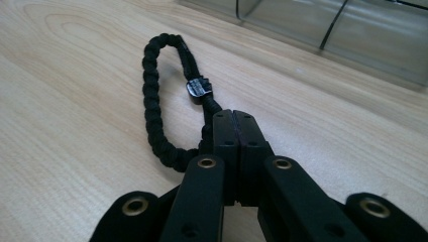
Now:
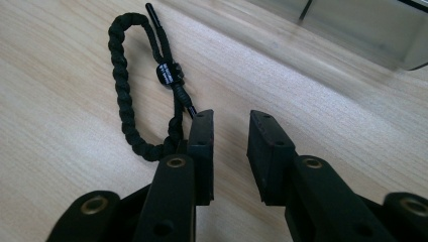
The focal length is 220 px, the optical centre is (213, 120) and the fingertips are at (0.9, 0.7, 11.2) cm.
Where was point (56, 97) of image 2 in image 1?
[78, 109]
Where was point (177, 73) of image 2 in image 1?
[207, 86]
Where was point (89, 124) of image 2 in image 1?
[107, 135]
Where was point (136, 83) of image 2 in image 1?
[164, 99]
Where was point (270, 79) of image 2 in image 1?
[297, 97]
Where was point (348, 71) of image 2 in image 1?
[374, 91]
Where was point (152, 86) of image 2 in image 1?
[180, 101]
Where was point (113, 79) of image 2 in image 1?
[141, 94]
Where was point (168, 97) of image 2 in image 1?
[195, 111]
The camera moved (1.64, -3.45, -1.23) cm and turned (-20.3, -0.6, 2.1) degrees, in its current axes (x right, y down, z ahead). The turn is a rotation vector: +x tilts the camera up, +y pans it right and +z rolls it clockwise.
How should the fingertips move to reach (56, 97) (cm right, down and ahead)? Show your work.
In image 1: (78, 109)
Lens distortion: small
With the camera's turn undone = (78, 109) rotated by (20.3, 0.6, -2.1) degrees = (69, 32)
Shift in y = 32 - 97 = -65 px
Pixels from centre = 32 - 120 = -88 px
Depth = (focal length * move down - pixels from centre * move ahead) / shift = (220 * (-3.45) - (-88) * (-1.23)) / (-65) = (-759 - 108.24) / (-65) = -867.24 / (-65) = 13.3 cm
Right of the camera = (x - centre x) * depth / focal length = (56 - 213) * 13.3 / 220 = -9.5 cm
Down from the camera = (y - centre y) * depth / focal length = (97 - 120) * 13.3 / 220 = -1.4 cm
Offset = (right, down, depth) - fingertips = (-9.5, -1.4, 13.3) - (0.9, 0.7, 11.2) = (-10.4, -2.1, 2.1) cm
Would the fingertips close on that exact spot? no
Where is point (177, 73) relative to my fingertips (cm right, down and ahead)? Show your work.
In image 1: (207, 86)
Lens distortion: small
With the camera's turn undone = (207, 86) rotated by (20.3, 0.6, -2.1) degrees = (206, -2)
Shift in y = -2 - 73 = -75 px
Pixels from centre = -2 - 120 = -122 px
Depth = (focal length * move down - pixels from centre * move ahead) / shift = (220 * (-3.45) - (-122) * (-1.23)) / (-75) = (-759 - 150.06) / (-75) = -909.06 / (-75) = 12.1 cm
Right of the camera = (x - centre x) * depth / focal length = (177 - 213) * 12.1 / 220 = -2.0 cm
Down from the camera = (y - centre y) * depth / focal length = (73 - 120) * 12.1 / 220 = -2.6 cm
Offset = (right, down, depth) - fingertips = (-2.0, -2.6, 12.1) - (0.9, 0.7, 11.2) = (-2.9, -3.3, 0.9) cm
Would the fingertips close on that exact spot? no
